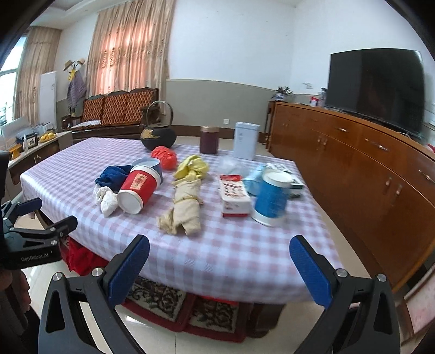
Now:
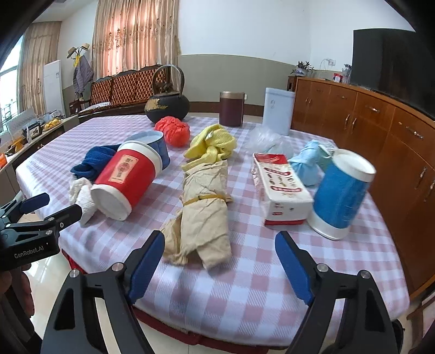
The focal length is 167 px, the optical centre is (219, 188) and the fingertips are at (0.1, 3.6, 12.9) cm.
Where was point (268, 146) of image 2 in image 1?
[230, 169]
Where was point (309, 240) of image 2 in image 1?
[251, 225]
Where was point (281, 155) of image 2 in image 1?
[238, 176]
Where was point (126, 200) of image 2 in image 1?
[141, 200]
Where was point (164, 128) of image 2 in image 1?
[159, 156]
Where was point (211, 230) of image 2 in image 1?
[189, 214]
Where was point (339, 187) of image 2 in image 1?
[266, 191]
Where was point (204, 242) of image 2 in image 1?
[186, 220]
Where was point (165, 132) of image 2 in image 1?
[160, 159]
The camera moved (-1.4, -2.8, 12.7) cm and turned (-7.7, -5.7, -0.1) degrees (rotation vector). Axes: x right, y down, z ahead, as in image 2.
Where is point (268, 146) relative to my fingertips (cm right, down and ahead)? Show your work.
Match in image 1: (230, 169)
Lens distortion: too large to triangulate
Depth ≈ 25.9 cm
Right of the camera ≈ 8.0 cm
Down from the camera ≈ -6.9 cm
From the fingertips = (right, down, depth) − fingertips = (8.0, -6.9, 25.9) − (0.1, 3.6, 12.9) = (7.9, -10.5, 13.0) cm
If I closed now, would that point be between the fingertips? no
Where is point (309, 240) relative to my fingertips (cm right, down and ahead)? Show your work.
Match in image 1: (251, 225)
Lens distortion: too large to triangulate
Depth ≈ 15.4 cm
Right of the camera ≈ 9.7 cm
Down from the camera ≈ 5.6 cm
From the fingertips = (right, down, depth) − fingertips = (9.7, 5.6, 15.4) − (0.1, 3.6, 12.9) = (9.6, 2.0, 2.5) cm
If I closed now, would that point be between the fingertips? no
